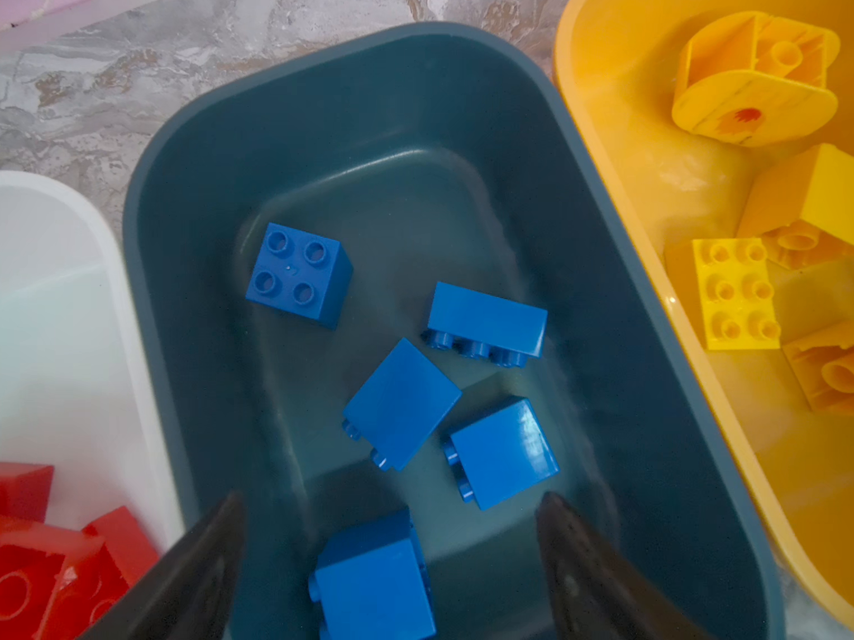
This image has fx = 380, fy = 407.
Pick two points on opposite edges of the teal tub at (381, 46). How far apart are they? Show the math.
True size ≈ 16.4 cm
Opposite edges: (175, 473), (661, 304)
Size in pixels = sqrt((661 - 175)^2 + (473 - 304)^2) = 515 px
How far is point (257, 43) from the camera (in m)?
0.218
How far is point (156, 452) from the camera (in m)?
0.118
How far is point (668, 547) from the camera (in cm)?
14.4
